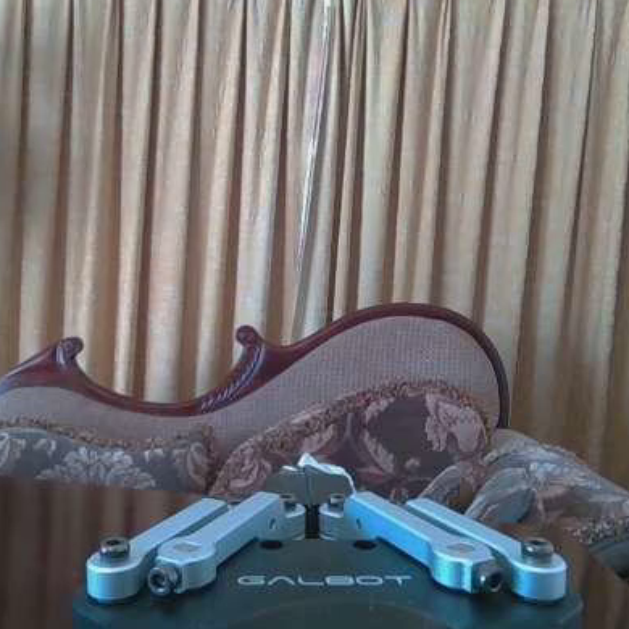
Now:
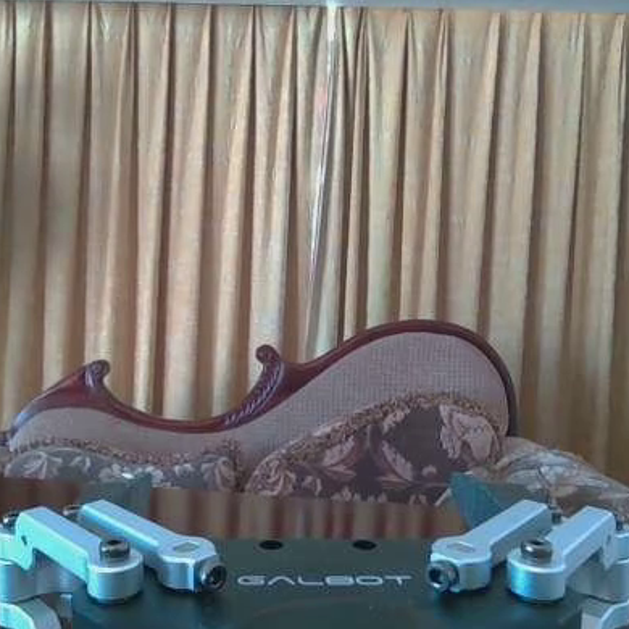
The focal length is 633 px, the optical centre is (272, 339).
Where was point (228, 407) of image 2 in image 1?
[208, 390]
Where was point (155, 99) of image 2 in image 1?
[140, 63]
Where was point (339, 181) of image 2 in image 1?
[332, 155]
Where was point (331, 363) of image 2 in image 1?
[314, 347]
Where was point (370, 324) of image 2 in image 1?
[359, 307]
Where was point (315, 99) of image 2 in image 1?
[308, 67]
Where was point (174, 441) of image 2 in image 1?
[148, 424]
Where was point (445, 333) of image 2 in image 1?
[436, 317]
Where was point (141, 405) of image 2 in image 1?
[120, 385]
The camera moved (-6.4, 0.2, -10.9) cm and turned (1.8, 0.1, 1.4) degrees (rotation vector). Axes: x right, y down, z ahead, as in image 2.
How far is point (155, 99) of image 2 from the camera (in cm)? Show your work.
In image 1: (140, 63)
Lens distortion: small
Corrected for the turn = (140, 63) rotated by (-1.8, -0.1, -1.4) degrees = (134, 90)
Shift in x = 134 - 155 = -21 px
Pixels from centre = 134 - 272 = -138 px
Depth = (focal length × move right - pixels from centre × move ahead) / shift = (633 × (-6.4) - (-138) × (-10.9)) / (-21) = (-4051.2 - 1504.2) / (-21) = -5555.4 / (-21) = 264.5 cm
